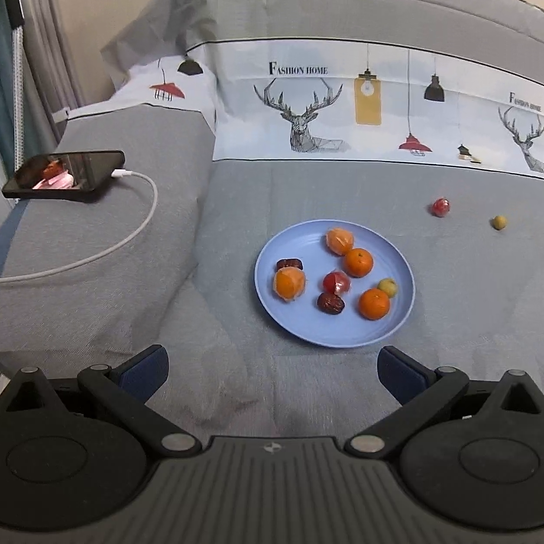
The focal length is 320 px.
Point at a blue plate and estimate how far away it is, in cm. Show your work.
Location: (302, 241)
Edge pixels: (255, 283), (414, 283)
Size in pixels = 414 - 255 = 159 px
True size ≈ 19.4 cm
Depth = focal length × true size / size in pixels = 320 × 19.4 / 159 = 39.0 cm
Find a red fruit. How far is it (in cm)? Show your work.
Location: (336, 283)
Edge pixels: (322, 283), (350, 283)
Size in pixels = 350 - 322 = 28 px
True size ≈ 3.3 cm
Depth = focal length × true size / size in pixels = 320 × 3.3 / 28 = 37.7 cm
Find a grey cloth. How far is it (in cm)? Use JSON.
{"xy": [273, 5], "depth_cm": 49.1}
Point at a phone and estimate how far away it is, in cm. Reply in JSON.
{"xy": [79, 175], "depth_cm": 28.0}
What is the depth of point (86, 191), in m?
0.266
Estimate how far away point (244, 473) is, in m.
0.051
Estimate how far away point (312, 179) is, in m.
0.544
